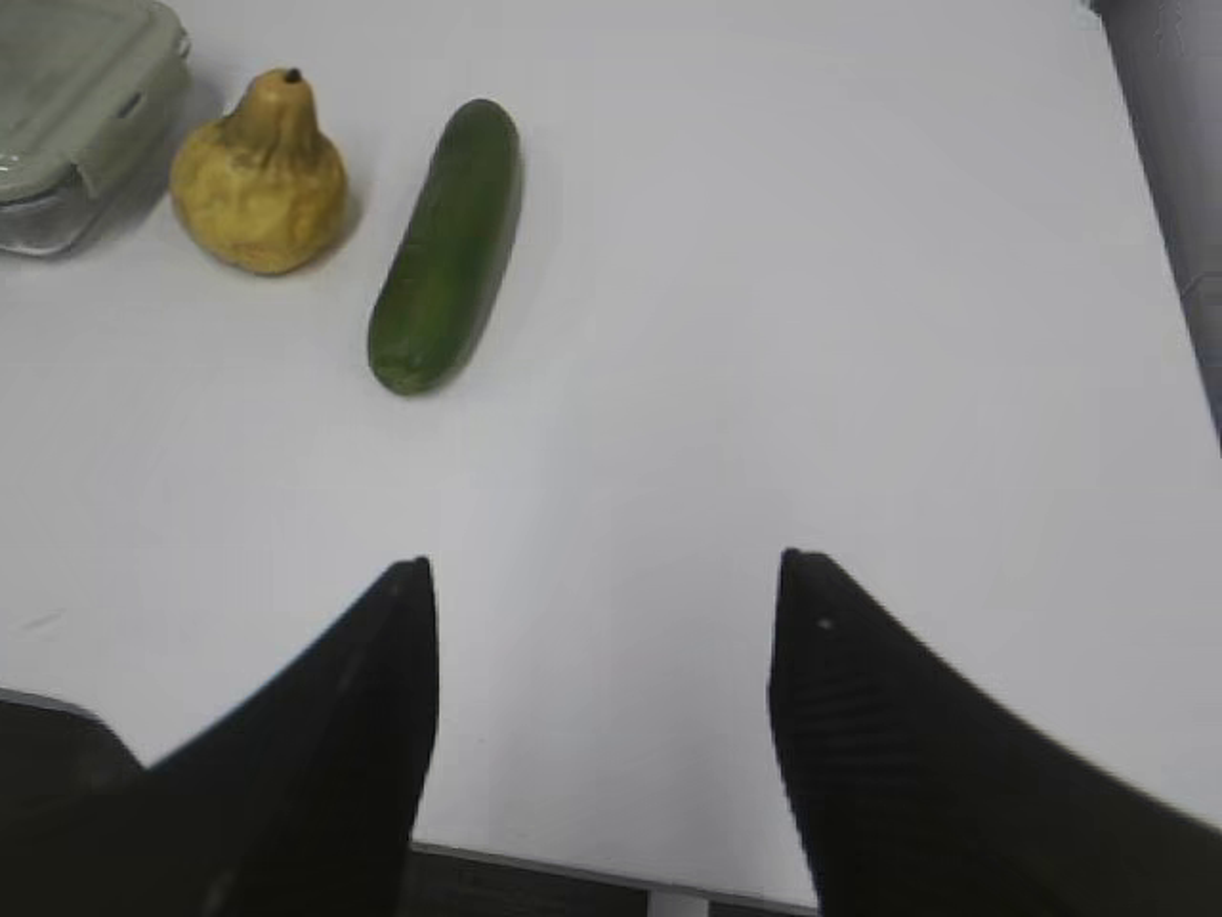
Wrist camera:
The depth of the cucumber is 15.8 inches.
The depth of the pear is 15.2 inches.
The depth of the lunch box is 15.3 inches.
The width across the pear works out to 2.8 inches.
